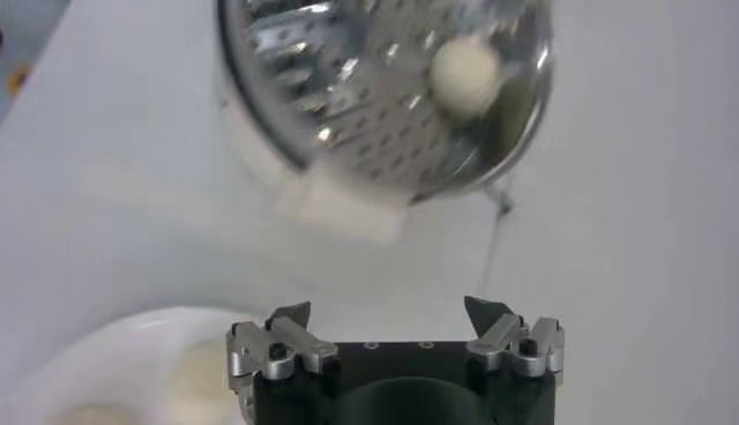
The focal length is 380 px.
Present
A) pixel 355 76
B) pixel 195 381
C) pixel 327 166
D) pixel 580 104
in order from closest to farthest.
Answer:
pixel 327 166 → pixel 355 76 → pixel 195 381 → pixel 580 104

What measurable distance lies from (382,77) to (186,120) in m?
0.222

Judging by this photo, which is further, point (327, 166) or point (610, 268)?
point (610, 268)

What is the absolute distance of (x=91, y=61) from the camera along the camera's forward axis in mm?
379

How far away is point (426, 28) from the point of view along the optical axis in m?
0.383

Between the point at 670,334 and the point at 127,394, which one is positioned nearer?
the point at 127,394

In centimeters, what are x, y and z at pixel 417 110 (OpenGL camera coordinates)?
(4.4, 10.8, -37.6)

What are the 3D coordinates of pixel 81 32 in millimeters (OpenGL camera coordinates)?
(-291, 186, -377)

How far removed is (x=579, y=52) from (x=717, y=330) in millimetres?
518

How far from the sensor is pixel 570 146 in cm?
59.1

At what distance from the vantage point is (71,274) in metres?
0.359

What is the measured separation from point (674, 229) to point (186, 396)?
2.414 ft

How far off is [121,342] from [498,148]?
0.402 m

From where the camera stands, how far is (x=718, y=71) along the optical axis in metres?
0.614

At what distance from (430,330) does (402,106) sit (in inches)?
12.44

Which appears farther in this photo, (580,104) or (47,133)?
(580,104)

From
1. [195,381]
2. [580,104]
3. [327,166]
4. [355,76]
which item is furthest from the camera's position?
[580,104]

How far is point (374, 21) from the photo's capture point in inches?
14.02

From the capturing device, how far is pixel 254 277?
1.421 ft

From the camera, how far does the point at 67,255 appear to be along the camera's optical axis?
1.177ft

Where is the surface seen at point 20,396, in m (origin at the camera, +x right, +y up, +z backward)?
(-0.306, -0.154, -0.328)

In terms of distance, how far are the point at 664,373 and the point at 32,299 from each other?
84.5cm

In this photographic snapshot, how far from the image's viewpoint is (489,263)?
58.4cm
